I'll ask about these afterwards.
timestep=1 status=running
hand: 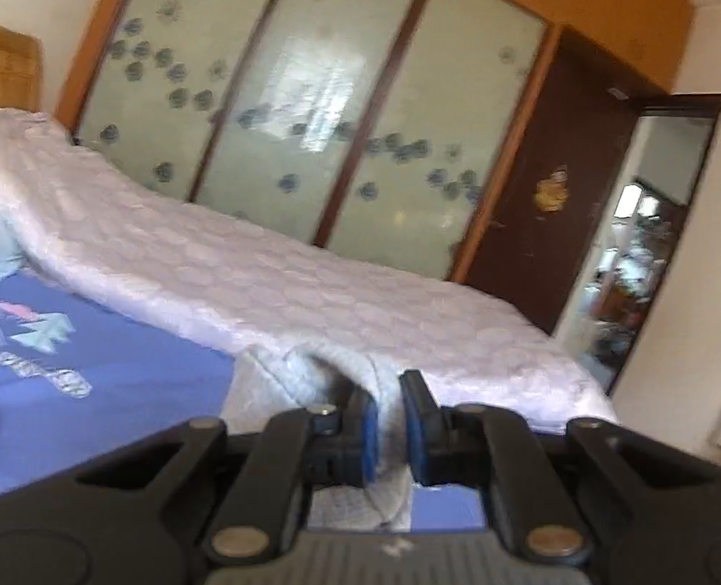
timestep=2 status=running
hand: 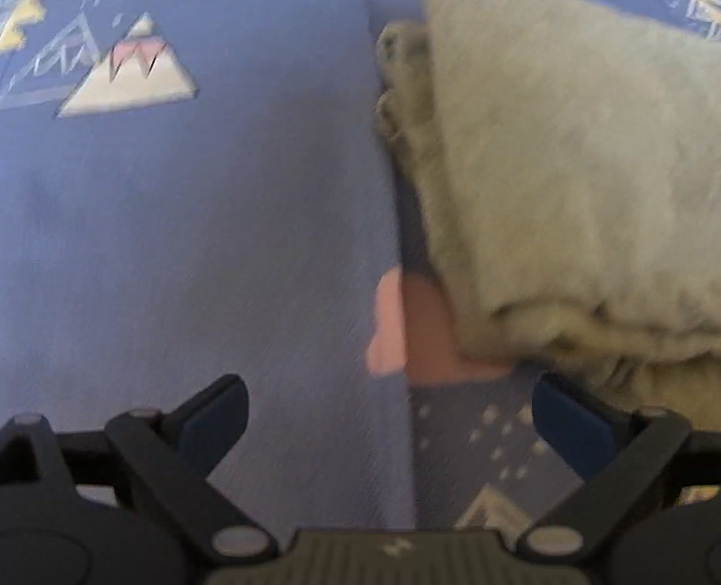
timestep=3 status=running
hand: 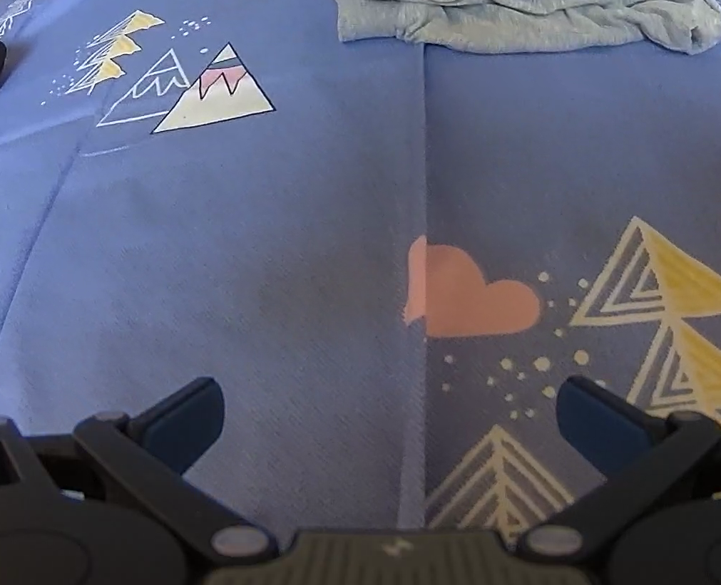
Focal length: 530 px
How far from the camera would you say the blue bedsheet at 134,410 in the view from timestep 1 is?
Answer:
75.0 cm
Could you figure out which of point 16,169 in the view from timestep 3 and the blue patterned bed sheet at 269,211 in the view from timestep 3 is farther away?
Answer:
point 16,169 in the view from timestep 3
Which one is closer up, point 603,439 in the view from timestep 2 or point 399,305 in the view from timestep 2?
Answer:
point 603,439 in the view from timestep 2
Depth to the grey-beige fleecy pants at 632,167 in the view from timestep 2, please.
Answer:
15.6 cm
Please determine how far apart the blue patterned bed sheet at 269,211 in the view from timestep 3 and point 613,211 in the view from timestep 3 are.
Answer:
17.0 cm
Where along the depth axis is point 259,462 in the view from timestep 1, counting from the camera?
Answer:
8.2 cm
